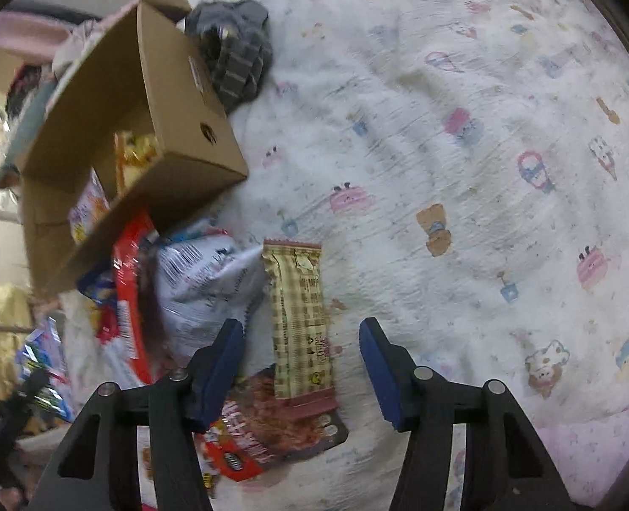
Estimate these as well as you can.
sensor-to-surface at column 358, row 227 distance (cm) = 14.4
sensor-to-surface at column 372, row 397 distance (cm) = 12.3
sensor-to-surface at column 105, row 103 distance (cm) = 18.4
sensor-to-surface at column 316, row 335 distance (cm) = 13.3
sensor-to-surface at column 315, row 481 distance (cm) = 11.8
